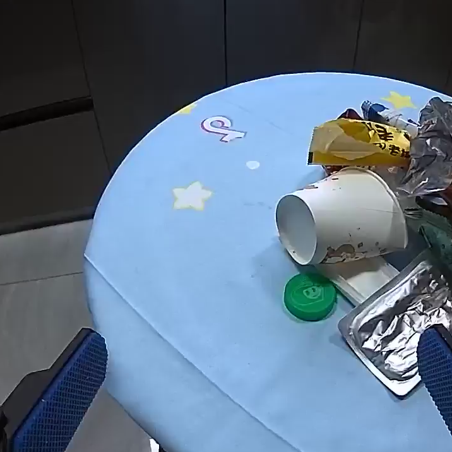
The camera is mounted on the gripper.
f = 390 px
Not the length, the width: how wide is the green lid at 308,297? [cm] Say it as you would aloud. four centimetres
How long would a straight line from the green lid at 308,297 to the yellow wrapper at 343,142 be? [cm] Say it as you would aloud. twelve centimetres
If I'm looking through this camera, how far away is the green lid at 308,297? [cm] Say it as you would aloud. twenty-seven centimetres
What's the depth to the yellow wrapper at 343,142? [cm] Say it as you would aloud. thirty centimetres
